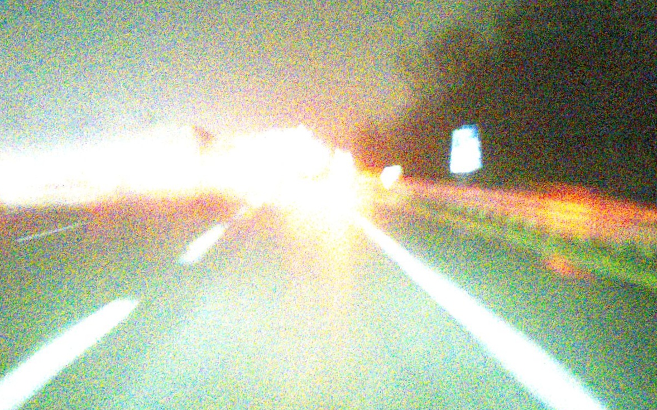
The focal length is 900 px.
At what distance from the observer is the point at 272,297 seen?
10.7 m

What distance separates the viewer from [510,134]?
123 ft

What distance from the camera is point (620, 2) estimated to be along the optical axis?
1107 inches

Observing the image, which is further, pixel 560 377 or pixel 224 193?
pixel 224 193

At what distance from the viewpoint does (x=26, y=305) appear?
10.1m

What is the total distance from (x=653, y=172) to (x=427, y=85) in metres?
14.8

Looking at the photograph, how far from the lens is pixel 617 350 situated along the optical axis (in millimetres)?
8003

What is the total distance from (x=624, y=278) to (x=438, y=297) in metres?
4.27

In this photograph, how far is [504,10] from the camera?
38864 millimetres

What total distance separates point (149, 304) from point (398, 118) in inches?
1117

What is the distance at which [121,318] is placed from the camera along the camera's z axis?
363 inches

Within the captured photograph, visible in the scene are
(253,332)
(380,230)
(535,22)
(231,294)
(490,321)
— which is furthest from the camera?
(535,22)

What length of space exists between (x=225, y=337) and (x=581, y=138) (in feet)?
75.2

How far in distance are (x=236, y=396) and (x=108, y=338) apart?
2.26m

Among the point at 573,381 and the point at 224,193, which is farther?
the point at 224,193

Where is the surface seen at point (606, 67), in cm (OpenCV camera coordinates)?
(884, -416, 2857)

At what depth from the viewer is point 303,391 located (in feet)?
21.2

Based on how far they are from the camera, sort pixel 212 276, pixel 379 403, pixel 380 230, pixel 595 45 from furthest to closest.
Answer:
pixel 595 45, pixel 380 230, pixel 212 276, pixel 379 403

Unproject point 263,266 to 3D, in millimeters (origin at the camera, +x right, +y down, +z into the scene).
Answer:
(-1019, 917, 14046)

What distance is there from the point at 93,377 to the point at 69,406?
0.74m

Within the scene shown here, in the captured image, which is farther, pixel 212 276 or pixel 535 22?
pixel 535 22

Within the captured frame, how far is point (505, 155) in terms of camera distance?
37.4 meters

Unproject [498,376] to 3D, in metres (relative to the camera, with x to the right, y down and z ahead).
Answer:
(1.30, 1.25, 6.98)
